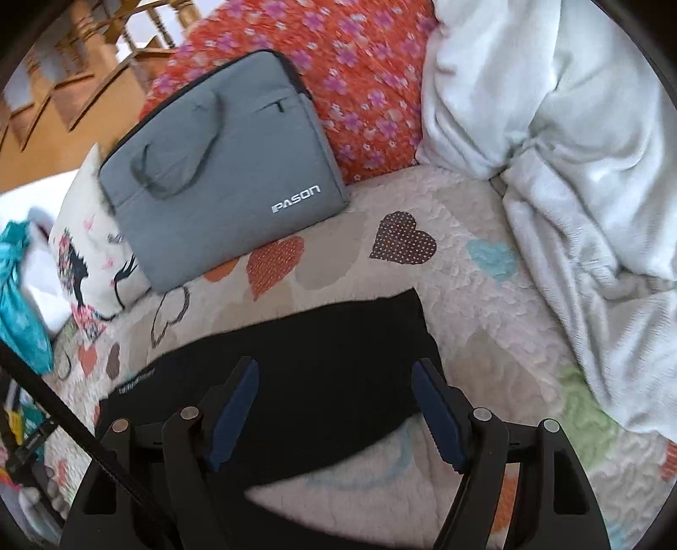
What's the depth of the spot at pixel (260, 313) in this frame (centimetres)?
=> Roughly 29.0 cm.
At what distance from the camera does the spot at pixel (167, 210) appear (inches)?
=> Roughly 13.2 in.
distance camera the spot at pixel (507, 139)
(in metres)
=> Roughly 0.205 m.
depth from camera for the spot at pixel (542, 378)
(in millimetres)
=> Roughly 157 mm.
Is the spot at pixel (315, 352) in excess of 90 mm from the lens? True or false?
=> True.
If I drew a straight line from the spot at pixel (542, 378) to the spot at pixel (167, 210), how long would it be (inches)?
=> Roughly 20.0 in.
